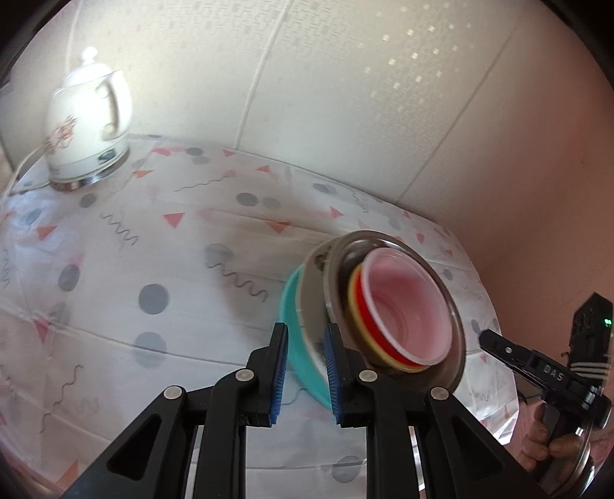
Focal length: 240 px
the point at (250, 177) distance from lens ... 33.8 centimetres
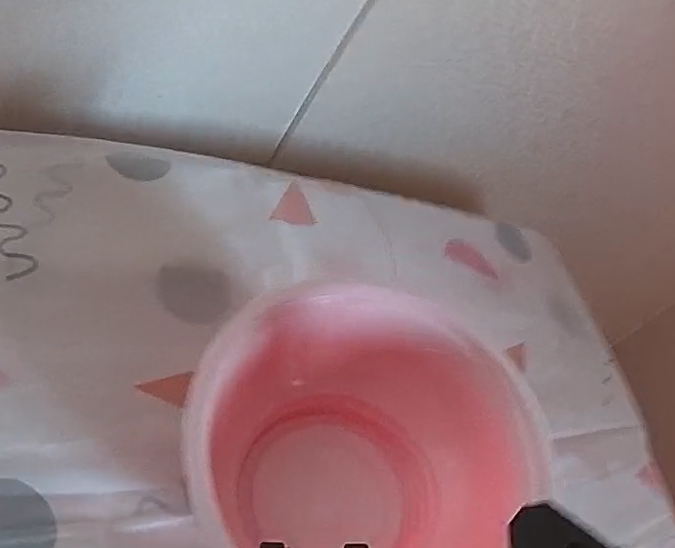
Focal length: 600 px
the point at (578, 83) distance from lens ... 36.9 centimetres
